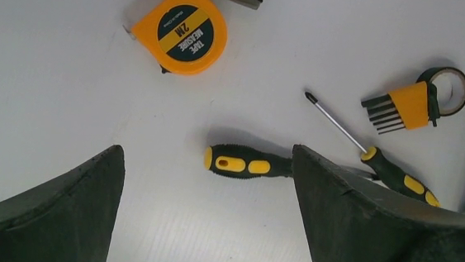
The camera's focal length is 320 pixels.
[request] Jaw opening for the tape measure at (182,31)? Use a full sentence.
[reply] The breadth of the tape measure at (182,31) is about 2.2 in.
